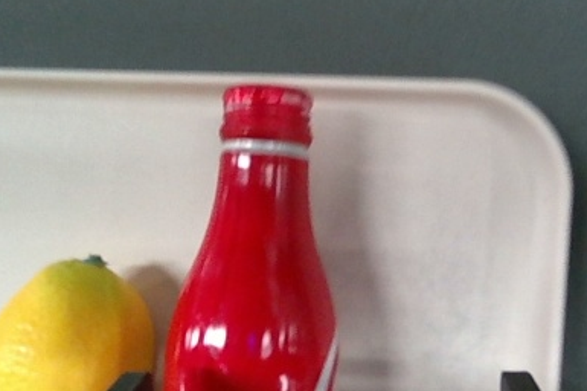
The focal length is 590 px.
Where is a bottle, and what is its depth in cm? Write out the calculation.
Pixel: (250, 355)
Edge pixels: (174, 314), (334, 319)
Span in the image = √((334 − 174)² + (319 − 314)²) = 160 px
Actual span ≈ 4.8 cm
Depth = focal length × actual span ÷ span in the image = 590 × 4.8 ÷ 160 = 17.7 cm
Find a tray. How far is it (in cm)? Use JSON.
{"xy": [0, 173], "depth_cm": 25.1}
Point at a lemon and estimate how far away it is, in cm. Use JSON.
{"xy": [73, 329], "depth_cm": 18.4}
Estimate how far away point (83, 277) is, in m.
0.194
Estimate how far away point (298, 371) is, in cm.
16.5
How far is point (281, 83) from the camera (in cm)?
22.9
